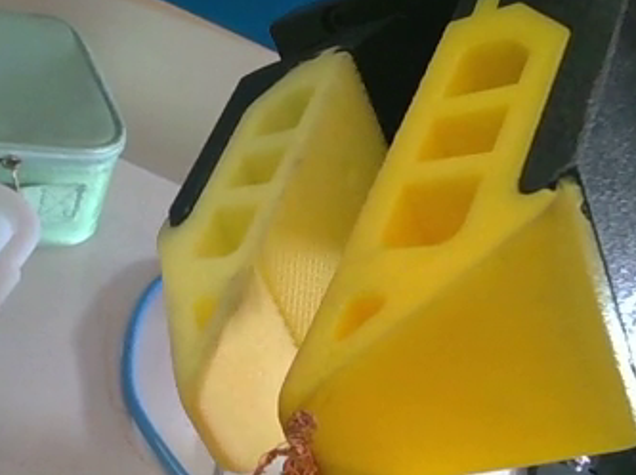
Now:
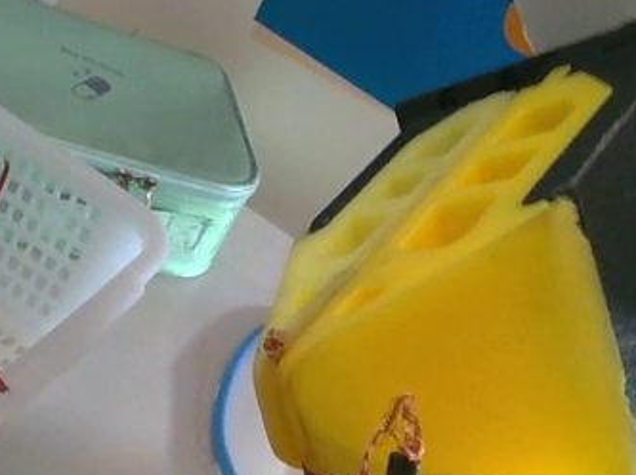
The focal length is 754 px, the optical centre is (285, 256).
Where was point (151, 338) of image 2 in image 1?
[48, 312]
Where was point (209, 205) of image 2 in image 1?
[79, 171]
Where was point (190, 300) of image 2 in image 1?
[80, 266]
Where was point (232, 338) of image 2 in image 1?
[130, 293]
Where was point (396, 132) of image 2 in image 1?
[257, 62]
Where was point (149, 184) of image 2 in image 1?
[13, 162]
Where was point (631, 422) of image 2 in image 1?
moved
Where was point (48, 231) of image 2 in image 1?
out of view
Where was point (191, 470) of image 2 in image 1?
[109, 430]
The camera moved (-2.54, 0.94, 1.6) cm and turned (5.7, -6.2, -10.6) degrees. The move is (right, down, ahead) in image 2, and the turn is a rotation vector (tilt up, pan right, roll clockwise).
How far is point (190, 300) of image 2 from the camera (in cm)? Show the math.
In image 1: (80, 266)
Lens distortion: small
Without the rotation = (80, 266) rotated by (-5.7, 6.2, 10.6) degrees = (159, 310)
Disparity in x = 159 - 190 = -31 px
Pixels from centre = 159 - 285 = -126 px
Depth = (focal length · move right - pixels from centre · move ahead) / disparity = (754 · (-2.54) - (-126) · 1.6) / (-31) = (-1915.16 - (-201.6)) / (-31) = -1713.56 / (-31) = 55.3 cm
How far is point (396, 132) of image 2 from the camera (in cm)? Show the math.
In image 1: (257, 62)
Lens distortion: small
Without the rotation = (257, 62) rotated by (-5.7, 6.2, 10.6) degrees = (367, 145)
Disparity in x = 367 - 396 = -29 px
Pixels from centre = 367 - 285 = 82 px
Depth = (focal length · move right - pixels from centre · move ahead) / disparity = (754 · (-2.54) - 82 · 1.6) / (-29) = (-1915.16 - 131.2) / (-29) = -2046.36 / (-29) = 70.6 cm
